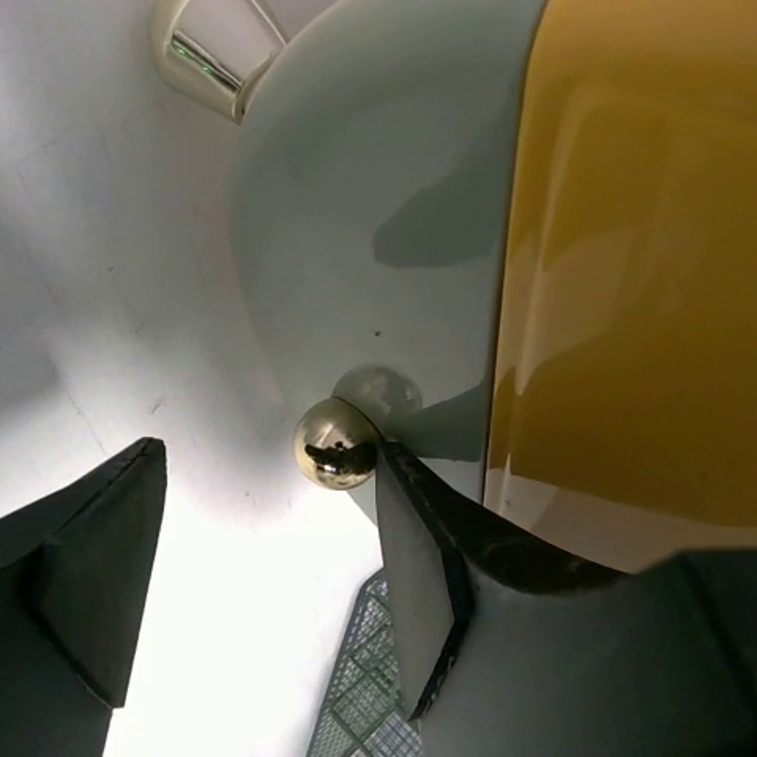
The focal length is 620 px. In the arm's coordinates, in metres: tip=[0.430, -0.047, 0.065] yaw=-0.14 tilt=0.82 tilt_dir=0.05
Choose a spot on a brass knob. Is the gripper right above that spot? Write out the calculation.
Brass knob: pixel (336, 437)
Spot straight below the gripper: (141, 358)
Offset right in the image ≈ 0.011 m
Offset up in the image ≈ 0.005 m (measured in the arm's xy plane; from this camera angle, the point appears below the landing spot)
Image right, in the arm's axes = (cos(yaw), sin(yaw)) = (cos(-0.14), sin(-0.14)) = (0.990, -0.140)
Image up, in the arm's axes = (-sin(yaw), cos(yaw)) = (0.140, 0.990)
Move = offset right · image right + offset up · image up = 0.011 · (0.990, -0.140) + 0.005 · (0.140, 0.990) = (0.012, 0.003) m
Target = tip + move = (0.430, -0.047) + (0.012, 0.003) = (0.442, -0.044) m
Length of the move = √(0.012² + 0.003²) = 0.012 m
Lined up (within 0.02 m)? 0.012 < 0.02, so yes
